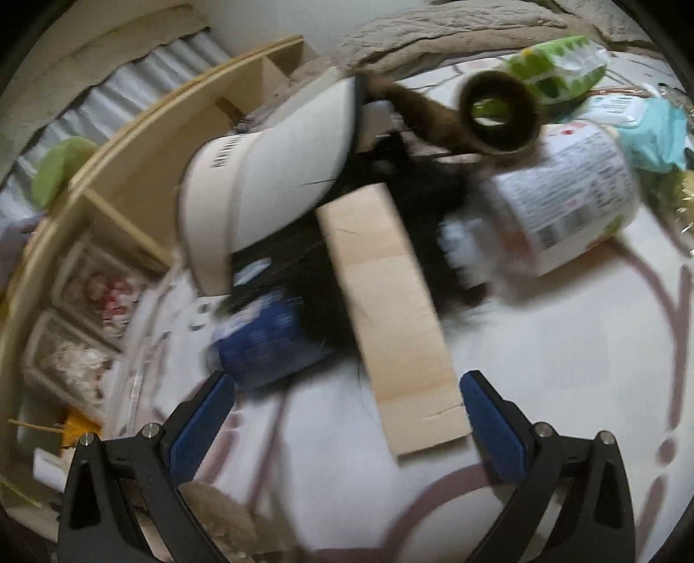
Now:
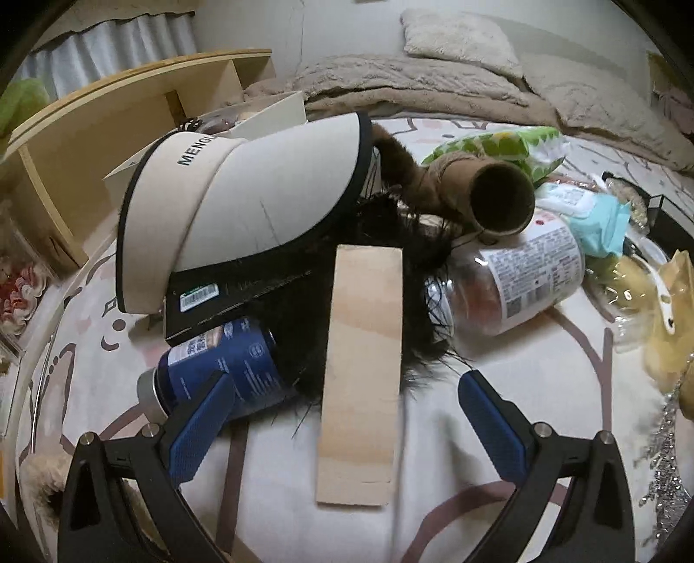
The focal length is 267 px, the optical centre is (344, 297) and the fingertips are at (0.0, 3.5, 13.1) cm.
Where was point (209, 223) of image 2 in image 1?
[248, 208]
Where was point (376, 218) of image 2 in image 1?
[396, 168]
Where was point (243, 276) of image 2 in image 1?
[290, 243]
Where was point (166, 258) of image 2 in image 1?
[221, 246]
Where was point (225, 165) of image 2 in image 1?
[252, 156]
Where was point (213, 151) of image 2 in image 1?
[241, 147]
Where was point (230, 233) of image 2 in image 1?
[263, 213]
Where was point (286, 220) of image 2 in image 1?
[304, 191]
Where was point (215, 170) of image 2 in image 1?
[243, 164]
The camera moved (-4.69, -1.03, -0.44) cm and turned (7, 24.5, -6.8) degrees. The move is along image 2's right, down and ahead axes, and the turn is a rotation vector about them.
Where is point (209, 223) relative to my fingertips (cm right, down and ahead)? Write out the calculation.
Match in image 1: (248, 208)
Lens distortion: large, but it mostly cancels out here
Without the rotation = (248, 208) rotated by (-7, -24.5, 6.8) degrees = (107, 202)
Parallax in x = 107 − 209 = -102 px
Pixels from centre = 107 − 344 = -237 px
Depth = (focal length × move right − pixels from centre × move ahead) ÷ parallax = (267 × (-4.69) − (-237) × (-0.44)) ÷ (-102) = (-1252.23 − 104.28) ÷ (-102) = -1356.51 ÷ (-102) = 13.3 cm
Right of the camera ≈ -7.6 cm
Down from the camera ≈ -4.1 cm
From the fingertips = (right, down, depth) − fingertips = (-7.6, -4.1, 13.3) − (0.0, 3.5, 13.1) = (-7.6, -7.6, 0.2) cm
Between the fingers? no
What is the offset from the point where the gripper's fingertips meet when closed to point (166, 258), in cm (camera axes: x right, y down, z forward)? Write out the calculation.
Match in image 1: (221, 246)
Lens distortion: too large to triangulate
Estimated depth ≈ 14.1 cm
Right of the camera ≈ -11.3 cm
Down from the camera ≈ -2.5 cm
From the fingertips = (right, down, depth) − fingertips = (-11.3, -2.5, 14.1) − (0.0, 3.5, 13.1) = (-11.3, -6.0, 1.0) cm
Between the fingers? no
